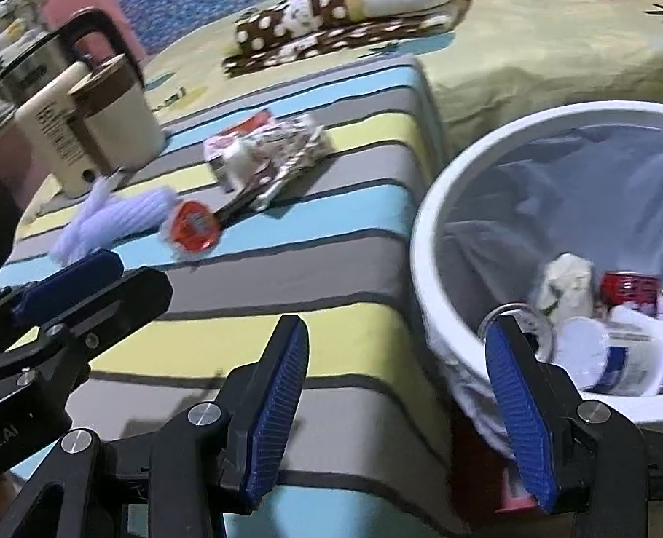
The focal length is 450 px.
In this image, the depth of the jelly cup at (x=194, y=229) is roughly 337 millimetres.
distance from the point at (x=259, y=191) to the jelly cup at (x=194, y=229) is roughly 59 millimetres
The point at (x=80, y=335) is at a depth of 131 millimetres.
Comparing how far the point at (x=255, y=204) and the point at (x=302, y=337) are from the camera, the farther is the point at (x=255, y=204).
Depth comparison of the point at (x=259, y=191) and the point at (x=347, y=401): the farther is the point at (x=259, y=191).
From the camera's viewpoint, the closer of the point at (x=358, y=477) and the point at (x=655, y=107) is the point at (x=358, y=477).
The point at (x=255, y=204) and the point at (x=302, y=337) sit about 246 millimetres from each other.
